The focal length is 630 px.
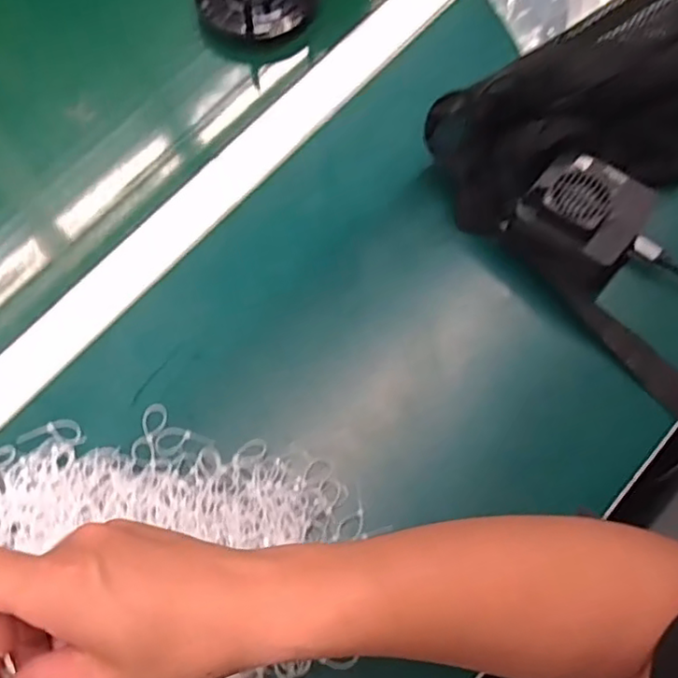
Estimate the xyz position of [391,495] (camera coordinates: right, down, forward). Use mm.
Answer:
(34, 107, 410)

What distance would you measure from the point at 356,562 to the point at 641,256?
0.34m

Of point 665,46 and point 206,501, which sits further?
point 665,46

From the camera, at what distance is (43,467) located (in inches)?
15.70

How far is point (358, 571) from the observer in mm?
267

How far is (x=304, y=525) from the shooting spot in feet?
1.26

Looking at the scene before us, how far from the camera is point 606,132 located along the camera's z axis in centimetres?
52.6

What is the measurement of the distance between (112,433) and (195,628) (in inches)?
8.48

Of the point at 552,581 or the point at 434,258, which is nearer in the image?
the point at 552,581

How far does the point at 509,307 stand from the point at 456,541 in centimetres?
22.6

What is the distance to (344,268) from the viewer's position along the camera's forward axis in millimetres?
487

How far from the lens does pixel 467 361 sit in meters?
0.46

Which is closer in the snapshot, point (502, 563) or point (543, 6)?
point (502, 563)

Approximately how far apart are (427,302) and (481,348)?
0.168ft

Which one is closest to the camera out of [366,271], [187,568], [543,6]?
[187,568]

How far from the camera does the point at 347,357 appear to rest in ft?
1.49

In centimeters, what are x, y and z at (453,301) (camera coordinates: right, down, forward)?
(7.9, -2.1, 47.2)

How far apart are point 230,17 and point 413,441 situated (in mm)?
394

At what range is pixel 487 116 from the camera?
46.3 centimetres

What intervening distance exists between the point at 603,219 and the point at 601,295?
0.175 ft

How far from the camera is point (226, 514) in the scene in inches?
14.98

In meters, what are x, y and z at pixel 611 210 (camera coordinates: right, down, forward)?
(0.180, -0.078, 0.468)

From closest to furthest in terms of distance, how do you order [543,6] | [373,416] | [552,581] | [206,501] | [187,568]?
[187,568] < [552,581] < [206,501] < [373,416] < [543,6]
